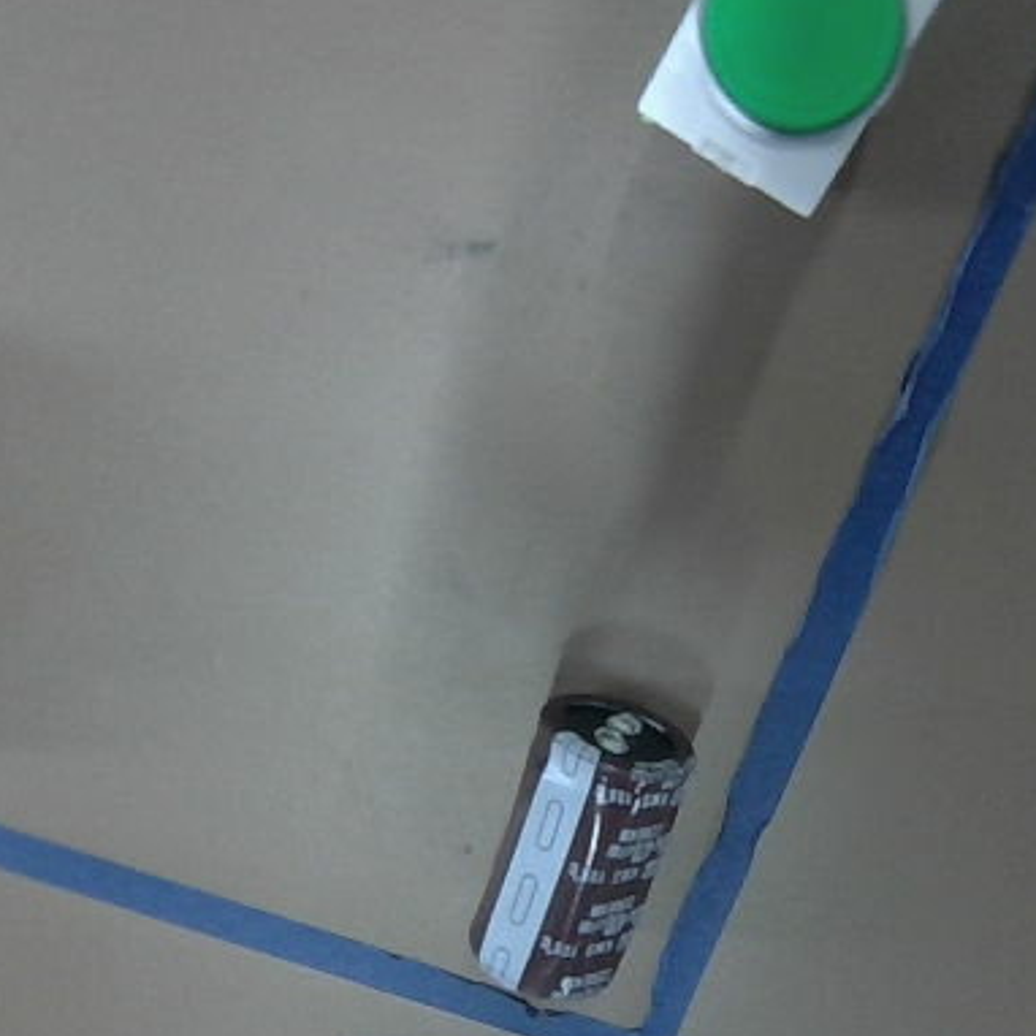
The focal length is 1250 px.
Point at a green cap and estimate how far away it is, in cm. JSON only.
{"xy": [801, 39], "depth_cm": 15.1}
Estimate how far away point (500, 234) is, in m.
0.220
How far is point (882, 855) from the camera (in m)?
0.256
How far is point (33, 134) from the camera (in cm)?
21.6
